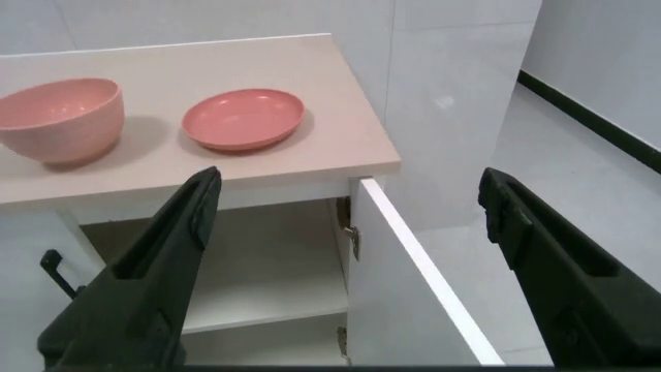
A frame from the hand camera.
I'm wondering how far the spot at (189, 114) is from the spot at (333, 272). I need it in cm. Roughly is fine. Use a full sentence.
The actual distance between the spot at (333, 272) and the spot at (189, 114) is close to 41 cm.
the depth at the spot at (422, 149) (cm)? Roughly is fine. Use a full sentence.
Relative to the camera, the spot at (422, 149) sits at a depth of 115 cm.
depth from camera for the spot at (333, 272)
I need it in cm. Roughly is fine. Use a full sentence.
From the lens, the spot at (333, 272) is about 69 cm away.
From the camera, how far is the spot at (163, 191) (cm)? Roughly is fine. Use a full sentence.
The range from the camera to the spot at (163, 191) is 38 cm.
